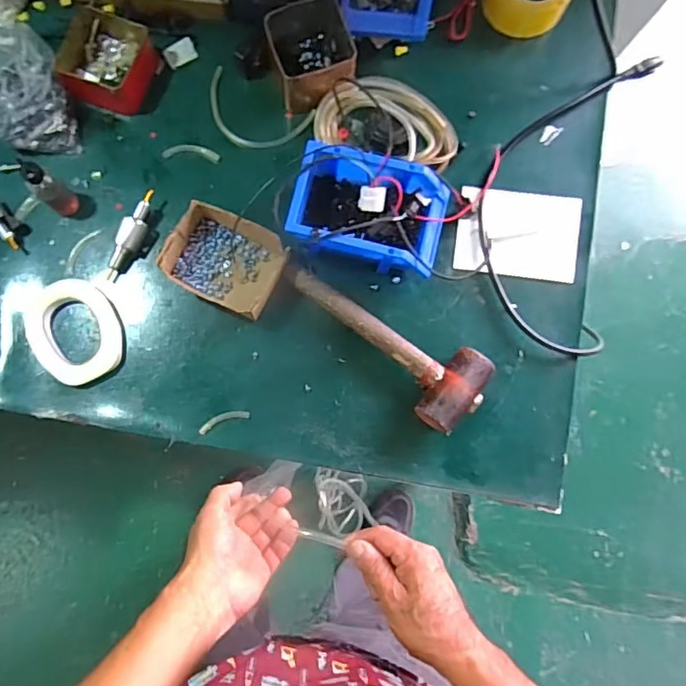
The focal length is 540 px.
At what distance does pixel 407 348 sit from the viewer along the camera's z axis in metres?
0.65

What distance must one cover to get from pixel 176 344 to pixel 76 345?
0.427 ft

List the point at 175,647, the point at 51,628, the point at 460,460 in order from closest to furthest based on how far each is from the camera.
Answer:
1. the point at 175,647
2. the point at 460,460
3. the point at 51,628

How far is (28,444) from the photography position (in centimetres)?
129.4

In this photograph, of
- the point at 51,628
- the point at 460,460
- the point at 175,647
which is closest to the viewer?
the point at 175,647

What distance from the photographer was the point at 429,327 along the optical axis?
0.70 m

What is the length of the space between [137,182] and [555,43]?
601 mm

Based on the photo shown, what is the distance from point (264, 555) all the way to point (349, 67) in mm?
582

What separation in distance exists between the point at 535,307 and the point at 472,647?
1.350ft

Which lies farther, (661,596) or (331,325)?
(661,596)

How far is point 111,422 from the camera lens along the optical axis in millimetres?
648

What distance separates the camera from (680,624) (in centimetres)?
142.0

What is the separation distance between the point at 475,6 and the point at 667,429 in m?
1.09

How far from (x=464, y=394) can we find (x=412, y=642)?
0.895 feet

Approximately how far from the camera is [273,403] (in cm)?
67.0

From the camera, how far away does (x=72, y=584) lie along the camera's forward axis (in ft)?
4.31

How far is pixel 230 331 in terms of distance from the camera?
2.215ft

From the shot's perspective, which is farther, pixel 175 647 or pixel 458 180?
pixel 458 180

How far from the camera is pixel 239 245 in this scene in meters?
0.69

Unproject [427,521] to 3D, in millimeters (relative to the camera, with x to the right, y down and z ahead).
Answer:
(203, 445, 1356)

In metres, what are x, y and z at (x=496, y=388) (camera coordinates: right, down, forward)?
(0.185, 0.057, 0.685)

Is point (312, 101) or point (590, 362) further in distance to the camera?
point (590, 362)

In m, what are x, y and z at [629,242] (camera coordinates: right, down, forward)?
(0.667, -0.235, 1.359)
